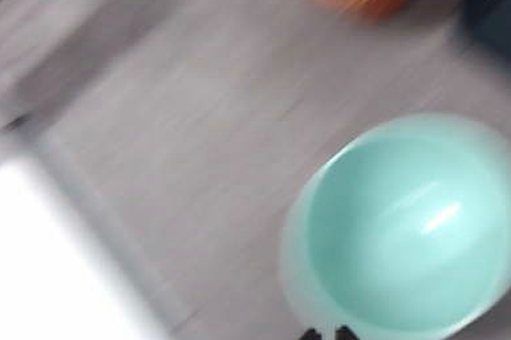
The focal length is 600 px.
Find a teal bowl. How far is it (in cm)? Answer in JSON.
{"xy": [410, 233], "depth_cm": 35.8}
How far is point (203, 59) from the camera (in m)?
0.469
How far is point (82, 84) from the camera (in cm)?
49.5
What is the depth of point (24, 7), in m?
0.559
